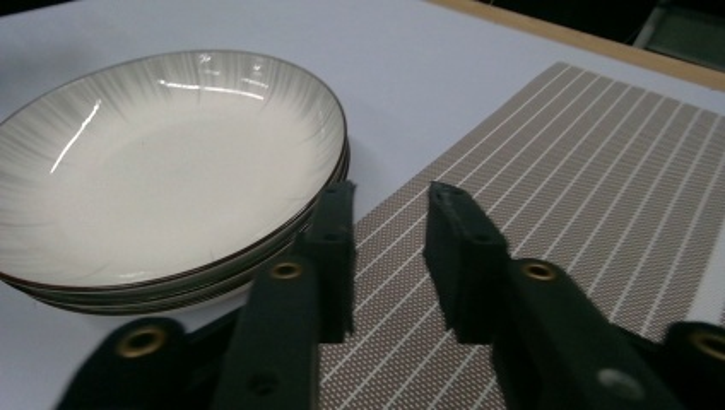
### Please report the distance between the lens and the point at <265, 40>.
It's 366 mm away.

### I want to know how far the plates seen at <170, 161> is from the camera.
Estimated at 236 mm.

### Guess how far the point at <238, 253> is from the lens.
150 mm or so.

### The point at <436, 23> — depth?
Estimated at 399 mm.

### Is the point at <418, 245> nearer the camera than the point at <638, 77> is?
yes

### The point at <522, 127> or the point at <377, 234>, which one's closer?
Going with the point at <377, 234>.

